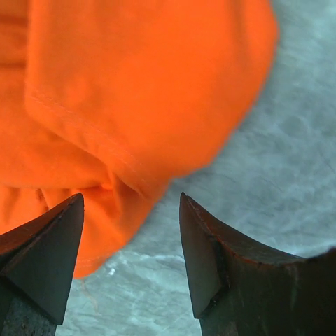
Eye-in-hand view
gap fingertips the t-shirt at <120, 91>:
0.060 m
